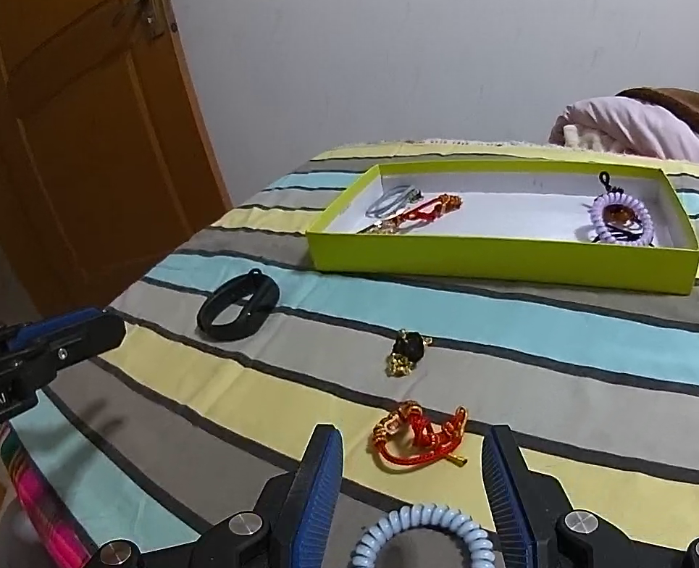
**Question:** What is the depth value of the striped cloth at (630, 420), in inches? Leave out the unit.
**Answer:** 6.8

**Question:** Farther one, point (339, 103) or point (285, 438)?
**Answer:** point (339, 103)

**Question:** How far is it from point (52, 196) over to the striped cloth at (630, 420), in inches? Leave out the unit.
**Answer:** 63.2

**Question:** Could you estimate how much farther point (247, 12) is from the camera than point (650, 190), in inches? Leave out the unit.
**Answer:** 34.1

